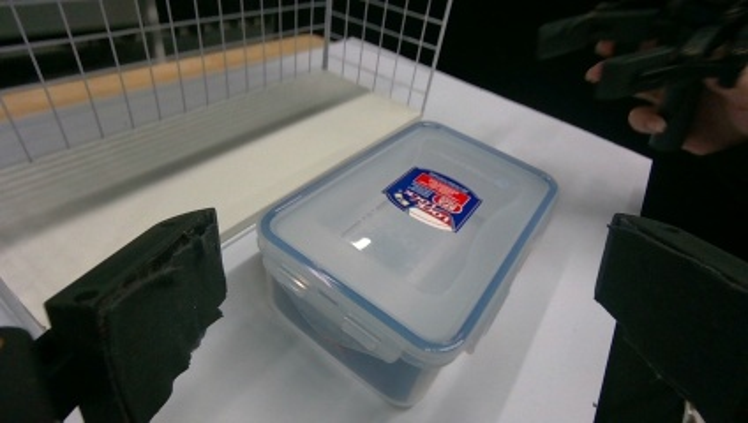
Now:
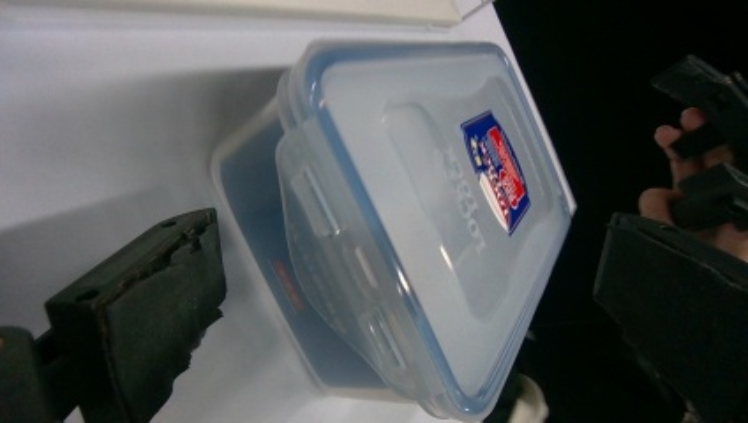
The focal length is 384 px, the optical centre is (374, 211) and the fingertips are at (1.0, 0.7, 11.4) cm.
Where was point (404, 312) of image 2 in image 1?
[362, 311]
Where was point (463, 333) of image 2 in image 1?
[419, 307]
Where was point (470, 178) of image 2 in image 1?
[397, 217]
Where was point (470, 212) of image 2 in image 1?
[403, 236]
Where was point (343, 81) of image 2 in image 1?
[287, 218]
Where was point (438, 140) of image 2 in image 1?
[363, 210]
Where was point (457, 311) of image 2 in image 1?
[410, 296]
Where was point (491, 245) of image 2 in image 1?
[435, 246]
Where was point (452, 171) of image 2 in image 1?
[379, 221]
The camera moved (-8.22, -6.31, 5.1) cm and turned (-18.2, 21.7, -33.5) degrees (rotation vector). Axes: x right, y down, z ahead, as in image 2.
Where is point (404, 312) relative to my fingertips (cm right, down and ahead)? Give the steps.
Same point in image 1: (362, 311)
Lens distortion: small
With the camera's turn undone = (362, 311) rotated by (18.2, -21.7, 33.5) degrees = (194, 126)
Disparity in x = 194 - 404 = -210 px
Pixels from centre = 194 - 374 = -180 px
Depth = (focal length · move right - pixels from centre · move ahead) / disparity = (384 · (-8.22) - (-180) · 5.1) / (-210) = (-3156.48 - (-918)) / (-210) = -2238.48 / (-210) = 10.7 cm
Right of the camera = (x - centre x) · depth / focal length = (404 - 374) · 10.7 / 384 = 0.8 cm
Down from the camera = (y - centre y) · depth / focal length = (312 - 211) · 10.7 / 384 = 2.8 cm
From the fingertips = (right, down, depth) - fingertips = (0.8, 2.8, 10.7) - (1.0, 0.7, 11.4) = (-0.2, 2.1, -0.7) cm
Would the fingertips close on that exact spot? maybe
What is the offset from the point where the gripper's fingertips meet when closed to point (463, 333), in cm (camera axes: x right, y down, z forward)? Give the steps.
Same point in image 1: (419, 307)
Lens distortion: small
With the camera's turn undone = (419, 307) rotated by (18.2, -21.7, 33.5) degrees = (252, 156)
Disparity in x = 252 - 463 = -211 px
Pixels from centre = 252 - 374 = -122 px
Depth = (focal length · move right - pixels from centre · move ahead) / disparity = (384 · (-8.22) - (-122) · 5.1) / (-211) = (-3156.48 - (-622.2)) / (-211) = -2534.28 / (-211) = 12.0 cm
Right of the camera = (x - centre x) · depth / focal length = (463 - 374) · 12.0 / 384 = 2.8 cm
Down from the camera = (y - centre y) · depth / focal length = (333 - 211) · 12.0 / 384 = 3.8 cm
From the fingertips = (right, down, depth) - fingertips = (2.8, 3.8, 12.0) - (1.0, 0.7, 11.4) = (1.8, 3.1, 0.6) cm
Would the fingertips close on that exact spot? no
